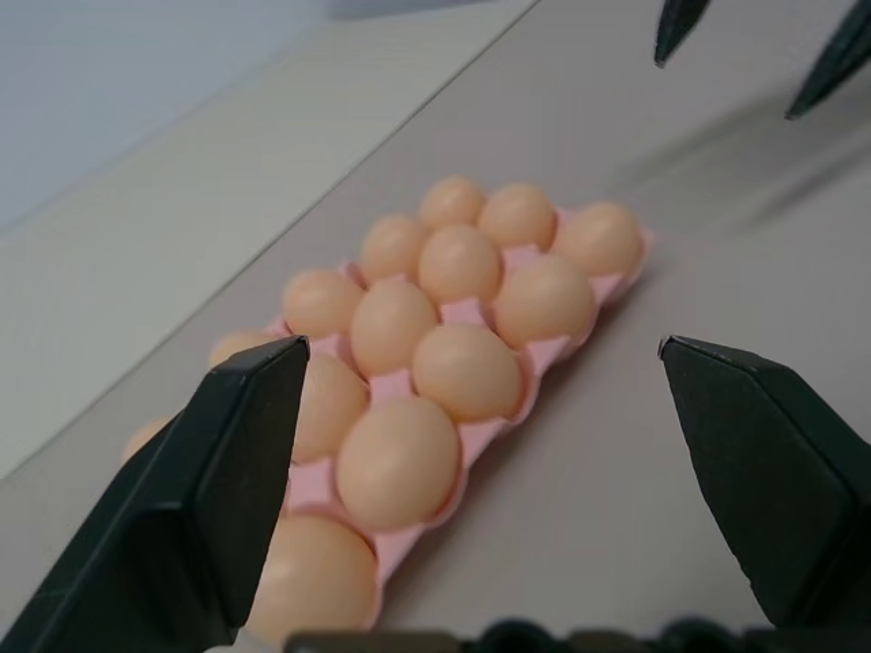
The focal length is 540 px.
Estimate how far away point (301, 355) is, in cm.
9.4
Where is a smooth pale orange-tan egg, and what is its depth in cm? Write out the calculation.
Pixel: (398, 463)
Edge pixels: (398, 399), (398, 528)
Apparent size = 528 - 399 = 129 px
Actual size ≈ 4.4 cm
Depth = focal length · actual size / apparent size = 540 · 4.4 / 129 = 18.4 cm
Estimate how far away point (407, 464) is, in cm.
17.3
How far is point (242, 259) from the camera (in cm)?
37.6
